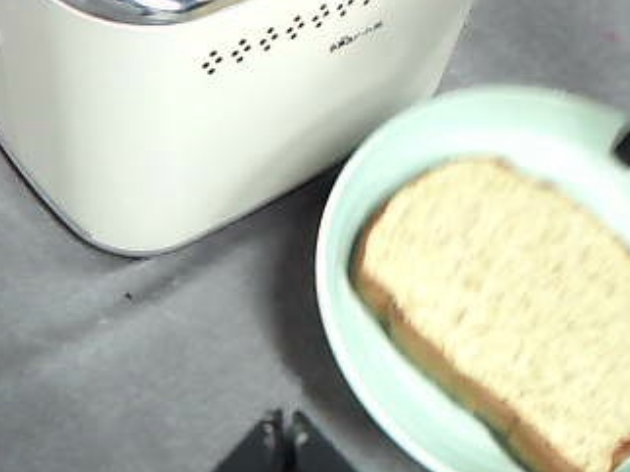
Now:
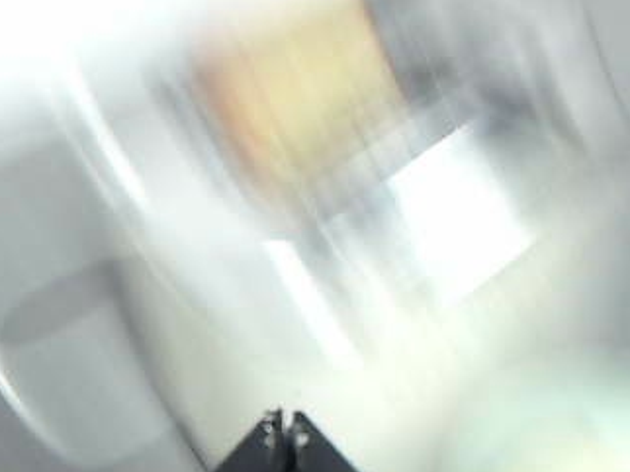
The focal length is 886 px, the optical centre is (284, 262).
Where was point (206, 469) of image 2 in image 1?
[37, 211]
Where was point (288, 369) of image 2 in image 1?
[139, 102]
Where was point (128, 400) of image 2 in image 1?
out of view
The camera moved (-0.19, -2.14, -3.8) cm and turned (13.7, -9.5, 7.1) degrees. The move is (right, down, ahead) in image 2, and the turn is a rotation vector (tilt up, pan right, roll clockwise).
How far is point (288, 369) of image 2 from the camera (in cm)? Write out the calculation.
Match in image 1: (139, 102)
Lens distortion: small
Corrected for the turn = (139, 102) rotated by (-13.7, 9.5, -7.1) degrees = (283, 326)
Parallax in y = 326 - 369 = -43 px
Pixels from centre = 326 - 262 = 64 px
Depth = (focal length * move down - pixels from centre * move ahead) / parallax = (886 * (-2.14) - 64 * (-3.8)) / (-43) = (-1896.04 - (-243.2)) / (-43) = -1652.84 / (-43) = 38.4 cm
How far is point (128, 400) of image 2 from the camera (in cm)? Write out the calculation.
Match in image 1: out of view, so can't triangulate
Depth: about 54.8 cm
